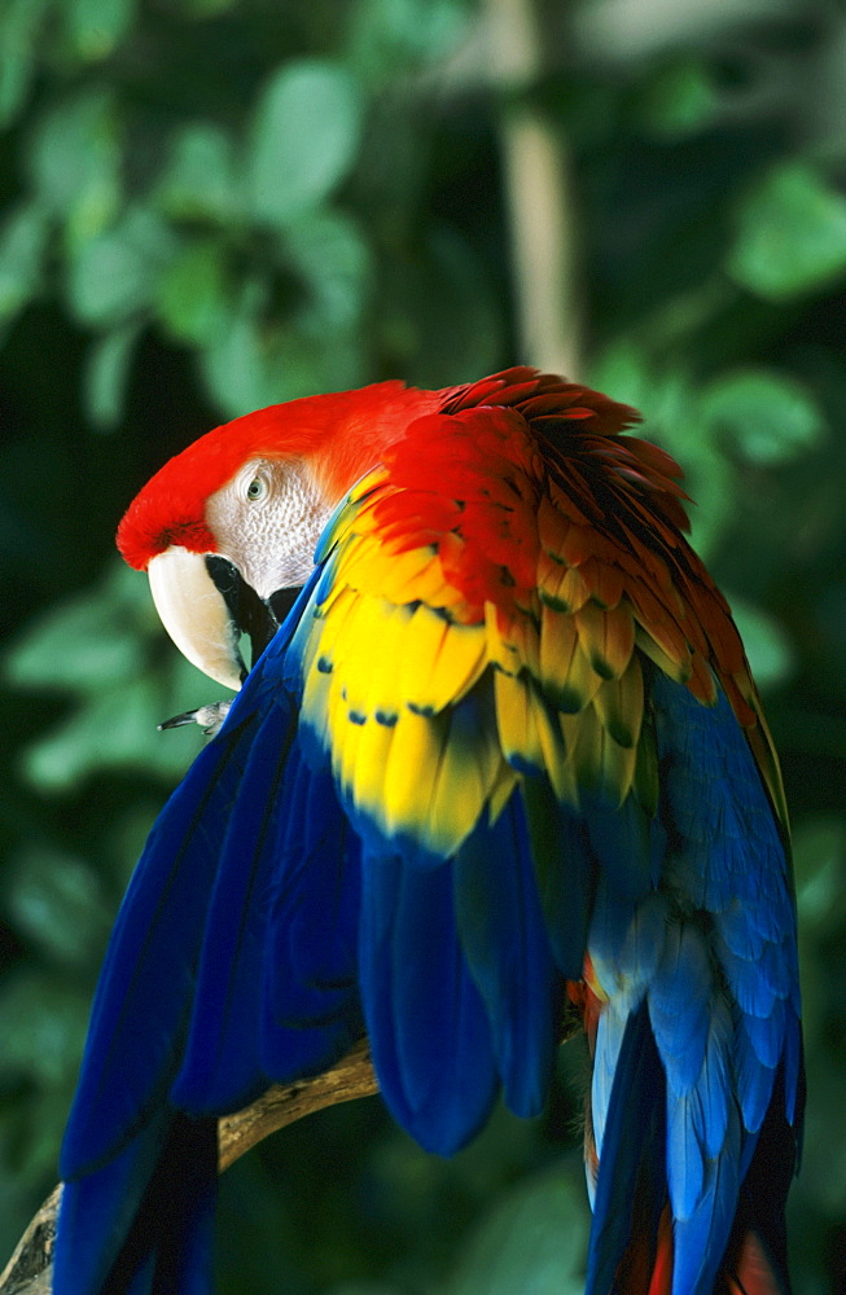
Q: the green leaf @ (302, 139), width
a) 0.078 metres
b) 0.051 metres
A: b
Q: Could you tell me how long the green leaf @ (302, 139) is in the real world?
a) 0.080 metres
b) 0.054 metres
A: a
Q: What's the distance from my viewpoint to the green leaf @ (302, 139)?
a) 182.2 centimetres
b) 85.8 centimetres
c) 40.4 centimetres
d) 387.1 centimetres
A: b
